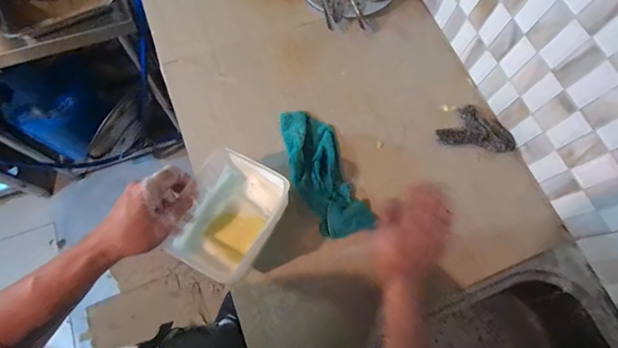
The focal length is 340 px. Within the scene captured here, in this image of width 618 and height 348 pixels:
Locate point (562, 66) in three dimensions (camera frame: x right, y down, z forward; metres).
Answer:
(0.393, -0.167, 0.529)

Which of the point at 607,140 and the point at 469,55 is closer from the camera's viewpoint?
the point at 607,140

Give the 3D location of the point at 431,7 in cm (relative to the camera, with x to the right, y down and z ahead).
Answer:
(26.7, -36.2, 74.3)

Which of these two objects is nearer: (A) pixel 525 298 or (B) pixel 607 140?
(B) pixel 607 140

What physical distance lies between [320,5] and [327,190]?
1.347ft

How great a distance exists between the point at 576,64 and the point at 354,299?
0.49 meters

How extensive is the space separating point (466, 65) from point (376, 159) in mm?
284

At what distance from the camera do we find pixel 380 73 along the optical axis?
70.8cm

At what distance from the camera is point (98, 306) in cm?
134.2

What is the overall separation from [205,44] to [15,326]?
0.57 m

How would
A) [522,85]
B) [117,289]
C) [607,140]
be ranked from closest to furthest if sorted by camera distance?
[607,140]
[522,85]
[117,289]

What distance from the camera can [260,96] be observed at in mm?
690

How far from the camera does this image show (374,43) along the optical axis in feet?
2.36

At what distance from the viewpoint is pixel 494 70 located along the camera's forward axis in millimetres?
640

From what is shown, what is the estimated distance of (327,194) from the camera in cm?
60.2

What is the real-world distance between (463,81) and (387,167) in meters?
0.26

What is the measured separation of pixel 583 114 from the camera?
52.1 cm

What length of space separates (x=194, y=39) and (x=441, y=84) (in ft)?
1.70

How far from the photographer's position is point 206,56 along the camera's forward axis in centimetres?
70.5

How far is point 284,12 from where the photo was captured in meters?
0.75

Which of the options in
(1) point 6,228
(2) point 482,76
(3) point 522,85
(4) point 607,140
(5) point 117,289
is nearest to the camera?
(4) point 607,140

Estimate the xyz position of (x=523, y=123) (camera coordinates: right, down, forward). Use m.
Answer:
(0.391, -0.093, 0.623)
